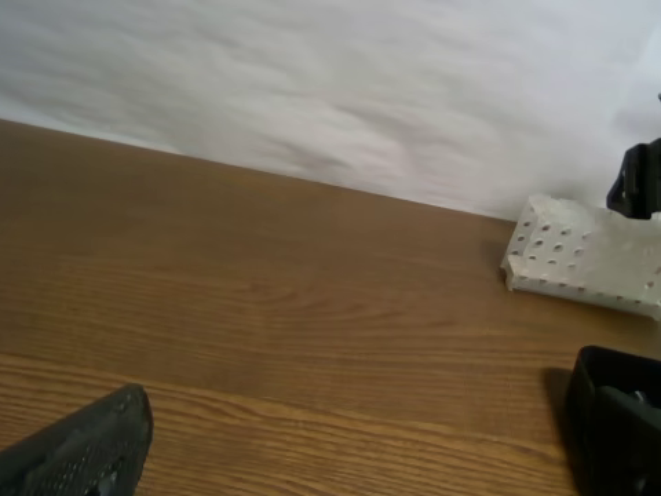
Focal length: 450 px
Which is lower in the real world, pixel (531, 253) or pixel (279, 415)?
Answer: pixel (279, 415)
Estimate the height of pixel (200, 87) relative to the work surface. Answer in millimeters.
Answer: ~97 mm
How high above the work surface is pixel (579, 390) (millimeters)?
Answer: ~25 mm
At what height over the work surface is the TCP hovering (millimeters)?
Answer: ~174 mm
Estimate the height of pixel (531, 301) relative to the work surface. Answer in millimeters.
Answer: ~0 mm
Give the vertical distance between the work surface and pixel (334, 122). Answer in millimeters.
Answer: ~88 mm
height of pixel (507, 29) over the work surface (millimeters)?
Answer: ~238 mm
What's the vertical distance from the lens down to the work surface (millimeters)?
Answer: ~253 mm
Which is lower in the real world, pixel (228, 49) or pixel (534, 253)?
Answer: pixel (534, 253)
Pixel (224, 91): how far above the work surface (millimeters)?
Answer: ~99 mm
